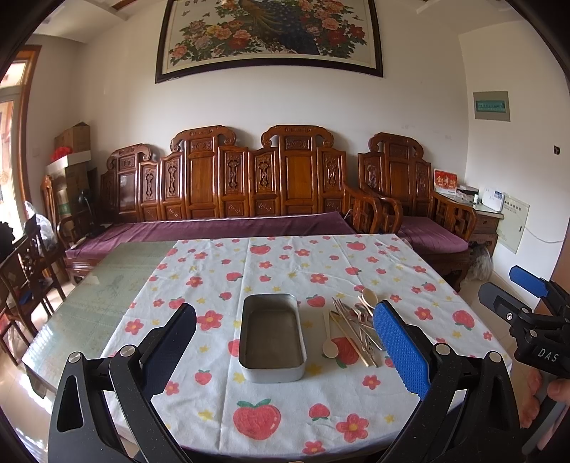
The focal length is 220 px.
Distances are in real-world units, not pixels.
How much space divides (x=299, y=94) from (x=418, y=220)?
128.7 centimetres

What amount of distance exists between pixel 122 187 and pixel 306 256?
1674 millimetres

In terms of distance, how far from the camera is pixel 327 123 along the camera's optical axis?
4.690 ft

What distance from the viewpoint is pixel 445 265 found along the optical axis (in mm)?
1088

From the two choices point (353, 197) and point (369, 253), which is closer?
point (369, 253)

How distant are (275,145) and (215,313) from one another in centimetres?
128.6

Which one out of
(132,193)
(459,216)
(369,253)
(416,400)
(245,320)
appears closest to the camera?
(416,400)

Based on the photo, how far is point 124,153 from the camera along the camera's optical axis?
4.478 ft

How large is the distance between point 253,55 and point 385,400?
192.7 cm

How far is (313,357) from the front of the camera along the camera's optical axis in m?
0.405

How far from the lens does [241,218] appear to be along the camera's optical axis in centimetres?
148.9

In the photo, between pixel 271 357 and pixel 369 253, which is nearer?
pixel 271 357

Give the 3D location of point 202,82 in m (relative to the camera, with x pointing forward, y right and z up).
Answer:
(1.240, -0.622, 1.206)

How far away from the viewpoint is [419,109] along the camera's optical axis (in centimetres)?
135.5

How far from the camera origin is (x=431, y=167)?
153.8 cm

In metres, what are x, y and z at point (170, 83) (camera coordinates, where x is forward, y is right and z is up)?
(1.208, -0.895, 1.248)

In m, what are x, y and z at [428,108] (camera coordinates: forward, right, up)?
(1.343, 1.262, 1.172)

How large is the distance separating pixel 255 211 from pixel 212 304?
1.064m

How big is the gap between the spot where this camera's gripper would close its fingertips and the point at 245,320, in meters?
0.380

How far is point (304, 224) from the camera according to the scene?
4.476 feet

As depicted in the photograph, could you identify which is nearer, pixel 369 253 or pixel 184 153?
pixel 369 253

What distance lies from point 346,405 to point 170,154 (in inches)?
69.85

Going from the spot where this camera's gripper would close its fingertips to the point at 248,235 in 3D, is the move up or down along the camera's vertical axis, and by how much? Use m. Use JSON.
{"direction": "up", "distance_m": 0.073}

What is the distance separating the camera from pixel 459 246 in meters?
1.048

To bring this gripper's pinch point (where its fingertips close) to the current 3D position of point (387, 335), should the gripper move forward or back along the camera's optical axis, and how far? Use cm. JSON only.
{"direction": "back", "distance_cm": 3.6}

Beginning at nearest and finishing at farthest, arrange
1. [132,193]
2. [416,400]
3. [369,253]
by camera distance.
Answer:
[416,400] → [369,253] → [132,193]

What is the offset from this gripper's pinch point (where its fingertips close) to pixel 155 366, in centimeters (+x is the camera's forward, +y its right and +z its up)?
(-6.5, -5.1, -1.5)
